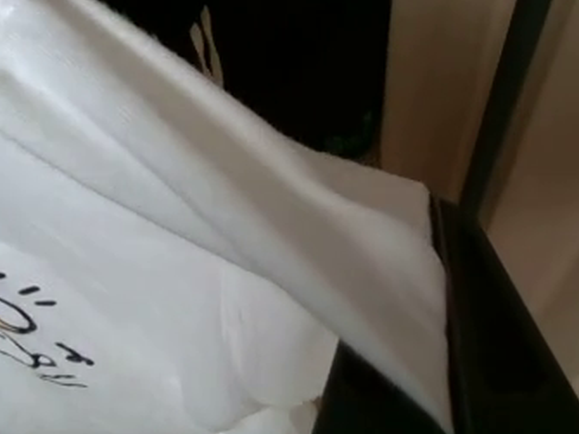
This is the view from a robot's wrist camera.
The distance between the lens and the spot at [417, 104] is 83.4 cm.
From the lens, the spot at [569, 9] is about 54.6 cm away.
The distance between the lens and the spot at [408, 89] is 82.4 cm.
